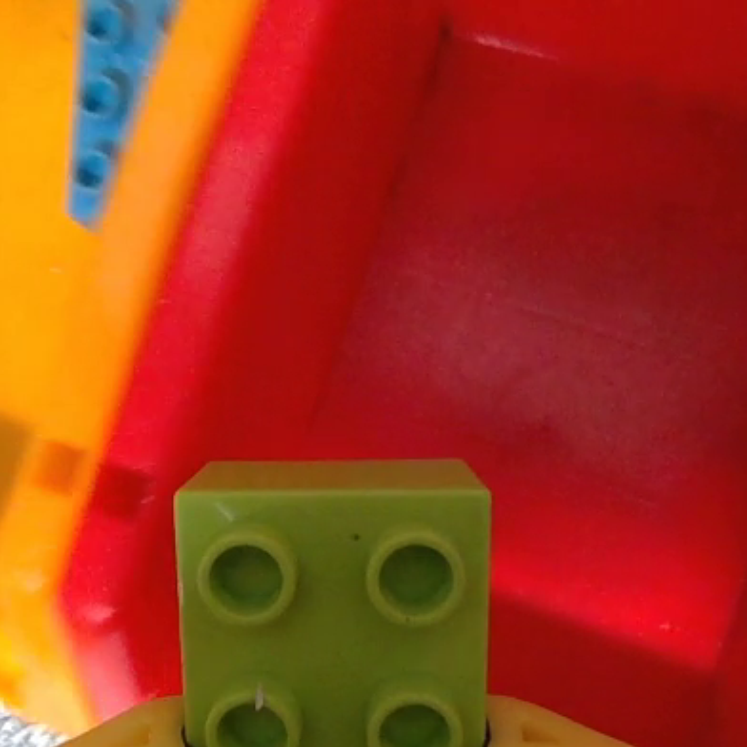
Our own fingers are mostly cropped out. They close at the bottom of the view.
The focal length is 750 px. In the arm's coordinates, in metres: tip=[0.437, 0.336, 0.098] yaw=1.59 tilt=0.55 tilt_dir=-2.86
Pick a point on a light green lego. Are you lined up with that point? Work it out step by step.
Light green lego: pixel (336, 580)
Spot straight below the gripper: (331, 740)
Gap right in the picture ≈ 0.004 m
Gap up in the picture ≈ 0.022 m
Picture right, in the arm's axes = (cos(yaw), sin(yaw)) = (cos(1.59), sin(1.59)) = (-0.019, 1.000)
Picture up, in the arm's axes = (-sin(yaw), cos(yaw)) = (-1.000, -0.019)
Move = gap right × picture right + gap up × picture up = 0.004 × (-0.019, 1.000) + 0.022 × (-1.000, -0.019) = (-0.022, 0.004) m
New position = tip + move = (0.437, 0.336) + (-0.022, 0.004) = (0.415, 0.340) m
Length of the move = √((-0.022)² + 0.004²) = 0.022 m
Lined up (within 0.02 m)? 0.022 ≥ 0.02, so no
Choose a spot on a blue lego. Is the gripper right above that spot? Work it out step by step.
Blue lego: pixel (122, 33)
Spot straight below the gripper: (331, 740)
Gap right in the picture ≈ -0.048 m
Gap up in the picture ≈ 0.131 m
Picture right, in the arm's axes = (cos(yaw), sin(yaw)) = (cos(1.59), sin(1.59)) = (-0.019, 1.000)
Picture up, in the arm's axes = (-sin(yaw), cos(yaw)) = (-1.000, -0.019)
Move = gap right × picture right + gap up × picture up = -0.048 × (-0.019, 1.000) + 0.131 × (-1.000, -0.019) = (-0.130, -0.050) m
New position = tip + move = (0.437, 0.336) + (-0.130, -0.050) = (0.307, 0.286) m
Length of the move = √((-0.130)² + (-0.050)²) = 0.139 m
Lined up (within 0.02 m)? 0.139 ≥ 0.02, so no
